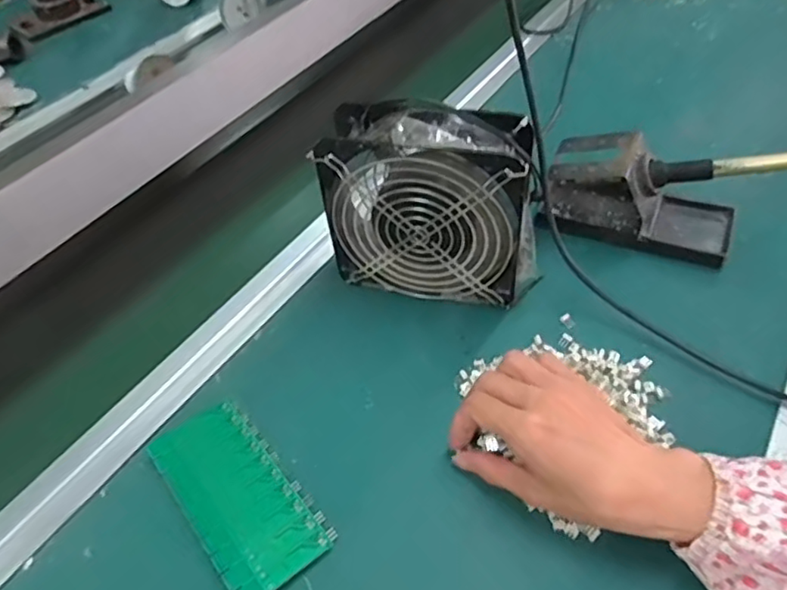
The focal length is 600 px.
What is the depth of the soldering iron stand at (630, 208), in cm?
51.5
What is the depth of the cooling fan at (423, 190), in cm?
46.1
